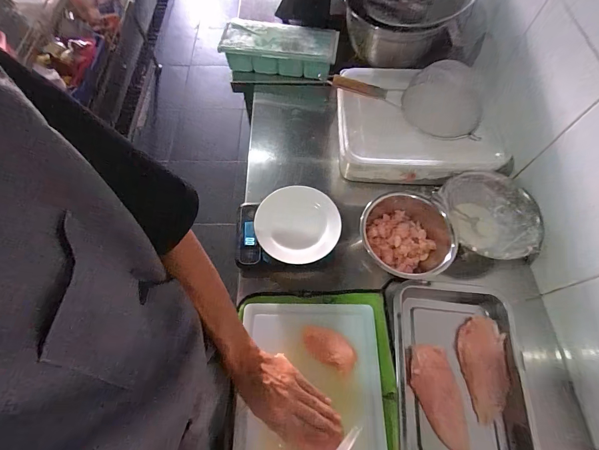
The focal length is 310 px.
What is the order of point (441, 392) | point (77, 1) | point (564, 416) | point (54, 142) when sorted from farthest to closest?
point (77, 1) > point (564, 416) > point (441, 392) > point (54, 142)

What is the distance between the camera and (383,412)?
52.1 centimetres

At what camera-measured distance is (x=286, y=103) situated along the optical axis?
2.814ft

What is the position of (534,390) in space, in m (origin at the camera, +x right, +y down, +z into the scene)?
(0.503, 0.355, 0.663)

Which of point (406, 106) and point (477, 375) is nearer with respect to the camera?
point (477, 375)

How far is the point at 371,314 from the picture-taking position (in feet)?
1.882

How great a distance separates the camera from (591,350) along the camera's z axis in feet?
1.999

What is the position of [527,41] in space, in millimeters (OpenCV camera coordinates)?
(489, -394, 664)

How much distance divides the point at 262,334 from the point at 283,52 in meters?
0.676

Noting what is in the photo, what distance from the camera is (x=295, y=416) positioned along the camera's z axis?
0.463 meters

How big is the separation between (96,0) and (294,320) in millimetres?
2053

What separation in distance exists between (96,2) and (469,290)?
2211mm

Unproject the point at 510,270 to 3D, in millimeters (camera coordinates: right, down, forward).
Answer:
(455, 99, 667)

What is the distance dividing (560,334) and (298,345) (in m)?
0.552

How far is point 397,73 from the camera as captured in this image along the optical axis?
2.434ft

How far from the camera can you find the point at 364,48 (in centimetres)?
80.0

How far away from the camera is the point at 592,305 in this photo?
60.9 cm

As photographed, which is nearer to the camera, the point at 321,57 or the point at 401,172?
the point at 401,172

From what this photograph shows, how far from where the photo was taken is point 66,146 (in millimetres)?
227

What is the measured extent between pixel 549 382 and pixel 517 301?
0.173 m

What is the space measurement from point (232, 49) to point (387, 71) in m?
0.406

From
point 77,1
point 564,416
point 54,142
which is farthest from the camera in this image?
point 77,1

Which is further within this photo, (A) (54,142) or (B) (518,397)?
(B) (518,397)
